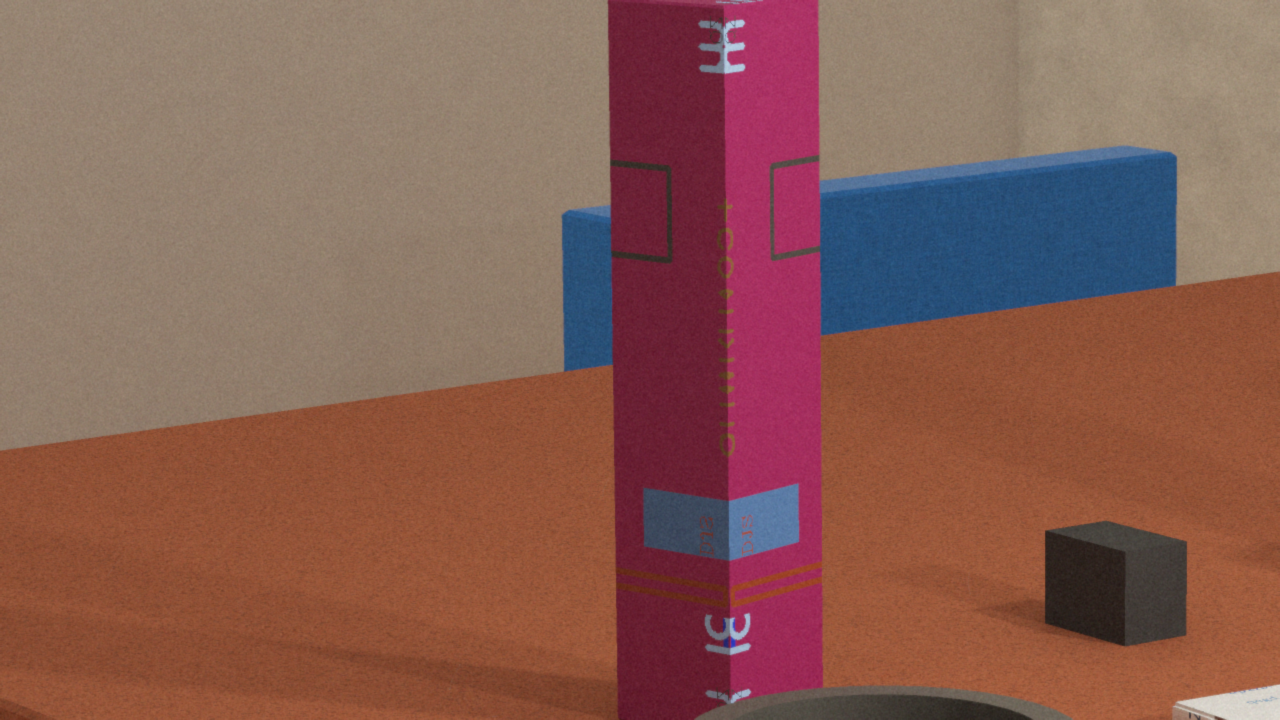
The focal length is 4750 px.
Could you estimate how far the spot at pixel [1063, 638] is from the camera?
roughly 1.41 m
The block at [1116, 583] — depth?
roughly 1.40 m
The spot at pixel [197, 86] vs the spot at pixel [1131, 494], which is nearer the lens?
the spot at pixel [1131, 494]
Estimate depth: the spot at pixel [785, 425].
roughly 1.30 m
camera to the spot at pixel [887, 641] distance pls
roughly 1.41 m
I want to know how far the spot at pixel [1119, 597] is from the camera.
roughly 1.40 m
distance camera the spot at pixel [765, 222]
roughly 1.28 m
